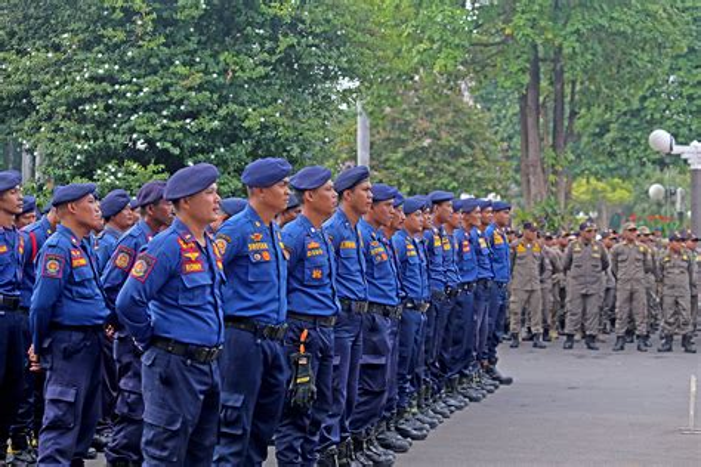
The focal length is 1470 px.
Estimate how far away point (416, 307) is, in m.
12.281
